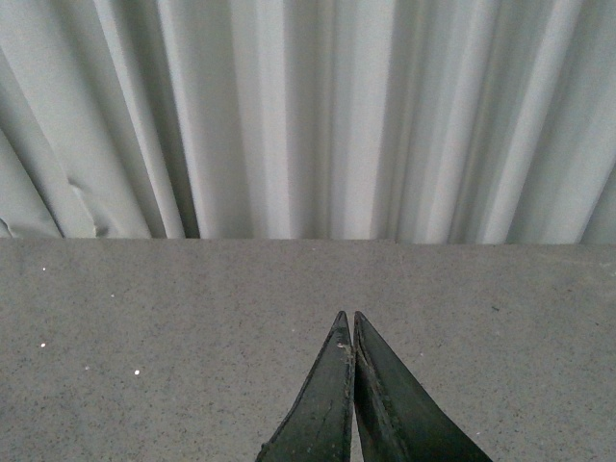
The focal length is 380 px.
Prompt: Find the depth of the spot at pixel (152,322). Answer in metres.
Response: 0.479 m

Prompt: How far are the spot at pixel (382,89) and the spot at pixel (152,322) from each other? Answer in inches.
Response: 16.9 in

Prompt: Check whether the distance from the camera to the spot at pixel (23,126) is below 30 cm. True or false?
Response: false

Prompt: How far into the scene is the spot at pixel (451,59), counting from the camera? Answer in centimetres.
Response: 50.6 cm

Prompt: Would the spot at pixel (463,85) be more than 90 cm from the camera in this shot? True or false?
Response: false

